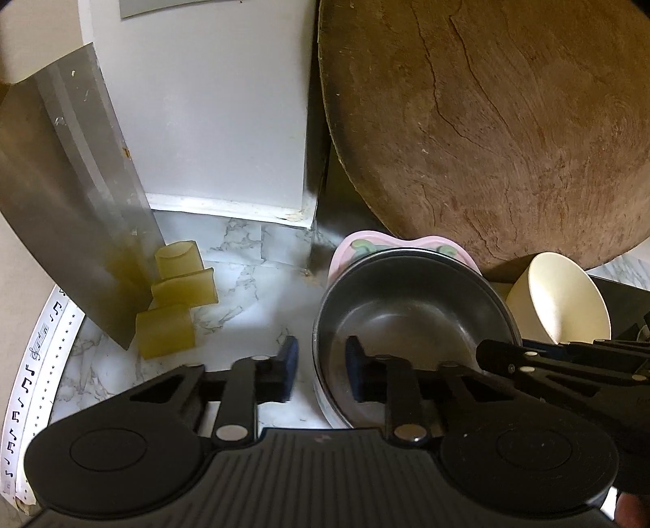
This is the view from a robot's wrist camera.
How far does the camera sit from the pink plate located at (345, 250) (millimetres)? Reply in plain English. The distance between the lens and the pink plate located at (345, 250) is 181 millimetres.
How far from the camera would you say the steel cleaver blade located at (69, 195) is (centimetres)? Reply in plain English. Relative to the camera, the steel cleaver blade located at (69, 195) sits at a depth of 12.2 centimetres.
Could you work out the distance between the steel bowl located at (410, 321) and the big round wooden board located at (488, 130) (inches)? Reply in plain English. The steel bowl located at (410, 321) and the big round wooden board located at (488, 130) sit about 5.1 inches from each other.
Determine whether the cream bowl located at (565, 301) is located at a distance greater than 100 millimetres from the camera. Yes.
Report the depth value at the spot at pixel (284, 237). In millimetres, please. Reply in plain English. The range from the camera to the spot at pixel (284, 237) is 226 millimetres.
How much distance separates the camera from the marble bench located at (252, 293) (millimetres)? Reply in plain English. The marble bench located at (252, 293) appears at a camera distance of 239 millimetres.
